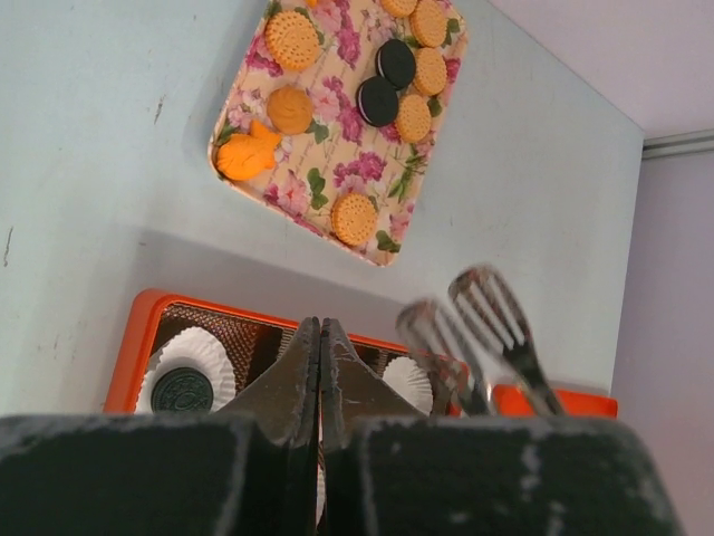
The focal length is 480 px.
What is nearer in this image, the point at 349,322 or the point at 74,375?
the point at 74,375

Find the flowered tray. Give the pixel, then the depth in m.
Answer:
[340,173], 0.447 m

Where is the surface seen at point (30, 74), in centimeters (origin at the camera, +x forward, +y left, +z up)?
(29.4, 21.1, 12.5)

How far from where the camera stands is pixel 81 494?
30 millimetres

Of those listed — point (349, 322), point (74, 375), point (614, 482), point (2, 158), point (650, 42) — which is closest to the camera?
point (614, 482)

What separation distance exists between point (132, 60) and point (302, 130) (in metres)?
0.142

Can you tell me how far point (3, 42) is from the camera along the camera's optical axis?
0.932 ft

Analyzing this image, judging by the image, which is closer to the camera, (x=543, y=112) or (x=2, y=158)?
(x=2, y=158)

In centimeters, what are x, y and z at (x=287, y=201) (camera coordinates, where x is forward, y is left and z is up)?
(41.4, 6.1, 5.7)

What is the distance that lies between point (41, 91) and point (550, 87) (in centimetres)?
60.5

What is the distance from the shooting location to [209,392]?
0.364 metres

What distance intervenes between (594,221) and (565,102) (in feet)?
0.616

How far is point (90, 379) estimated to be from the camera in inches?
12.74

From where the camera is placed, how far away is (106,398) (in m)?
0.331

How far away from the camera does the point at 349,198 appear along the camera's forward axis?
44.0 centimetres

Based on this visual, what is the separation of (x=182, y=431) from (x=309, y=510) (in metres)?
0.039

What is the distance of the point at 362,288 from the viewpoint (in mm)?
473

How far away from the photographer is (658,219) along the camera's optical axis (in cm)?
86.3
